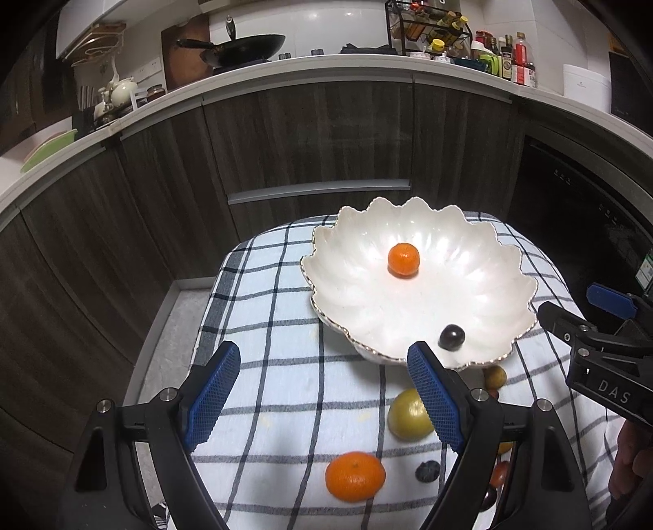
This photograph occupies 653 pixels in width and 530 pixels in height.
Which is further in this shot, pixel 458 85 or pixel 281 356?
pixel 458 85

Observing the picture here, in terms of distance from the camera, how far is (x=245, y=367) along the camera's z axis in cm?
25.4

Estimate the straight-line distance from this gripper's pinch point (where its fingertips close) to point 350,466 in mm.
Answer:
110

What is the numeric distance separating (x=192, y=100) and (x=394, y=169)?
64.0 centimetres

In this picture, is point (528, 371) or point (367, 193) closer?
point (528, 371)

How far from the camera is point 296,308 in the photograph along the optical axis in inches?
12.29

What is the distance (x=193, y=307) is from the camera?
98.7 cm

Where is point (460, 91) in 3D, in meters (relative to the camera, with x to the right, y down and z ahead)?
(0.394, -0.537, 0.489)

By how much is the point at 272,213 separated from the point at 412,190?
45.9 centimetres

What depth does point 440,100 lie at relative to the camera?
52.2cm

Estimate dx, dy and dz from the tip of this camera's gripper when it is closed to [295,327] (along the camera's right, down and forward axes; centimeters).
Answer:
(-3.2, 2.3, 16.0)

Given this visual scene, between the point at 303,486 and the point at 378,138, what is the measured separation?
76.0cm

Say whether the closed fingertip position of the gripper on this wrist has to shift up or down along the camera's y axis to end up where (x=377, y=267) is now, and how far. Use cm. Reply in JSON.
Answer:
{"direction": "up", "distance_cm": 5.0}

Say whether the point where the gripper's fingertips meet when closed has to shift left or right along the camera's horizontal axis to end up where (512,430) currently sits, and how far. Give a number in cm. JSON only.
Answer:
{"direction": "right", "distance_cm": 5.7}

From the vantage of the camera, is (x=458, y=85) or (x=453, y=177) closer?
(x=458, y=85)

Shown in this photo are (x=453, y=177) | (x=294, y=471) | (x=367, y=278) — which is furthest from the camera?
(x=453, y=177)

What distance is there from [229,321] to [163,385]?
70.9 centimetres

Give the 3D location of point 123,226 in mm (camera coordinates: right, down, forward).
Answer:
(-695, -182, 658)

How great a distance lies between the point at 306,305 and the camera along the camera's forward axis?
1.030 feet

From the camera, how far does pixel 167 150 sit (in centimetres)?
60.3

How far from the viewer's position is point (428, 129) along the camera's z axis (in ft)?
1.933

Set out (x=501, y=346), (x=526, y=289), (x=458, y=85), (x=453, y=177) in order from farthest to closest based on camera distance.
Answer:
(x=453, y=177)
(x=458, y=85)
(x=526, y=289)
(x=501, y=346)

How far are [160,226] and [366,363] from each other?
90.6 centimetres

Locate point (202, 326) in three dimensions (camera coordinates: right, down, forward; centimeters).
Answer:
(-15.3, 6.2, 28.8)

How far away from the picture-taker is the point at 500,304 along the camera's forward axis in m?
0.256

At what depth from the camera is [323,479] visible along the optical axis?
16.5 centimetres

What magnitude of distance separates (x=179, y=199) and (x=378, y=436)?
869 mm
